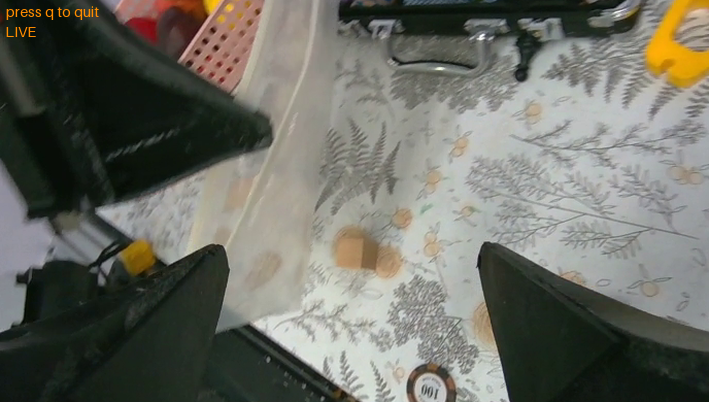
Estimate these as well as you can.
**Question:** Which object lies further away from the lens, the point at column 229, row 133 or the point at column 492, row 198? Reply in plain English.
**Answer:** The point at column 492, row 198, I'd say.

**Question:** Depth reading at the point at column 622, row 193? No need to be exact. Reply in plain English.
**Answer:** Somewhere near 30 cm.

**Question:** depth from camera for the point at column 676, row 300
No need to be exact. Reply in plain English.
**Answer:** The depth is 27 cm.

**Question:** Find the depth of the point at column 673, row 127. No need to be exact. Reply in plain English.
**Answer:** Approximately 29 cm.

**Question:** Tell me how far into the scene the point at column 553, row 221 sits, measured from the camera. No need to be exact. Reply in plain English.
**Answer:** It's roughly 32 cm from the lens.

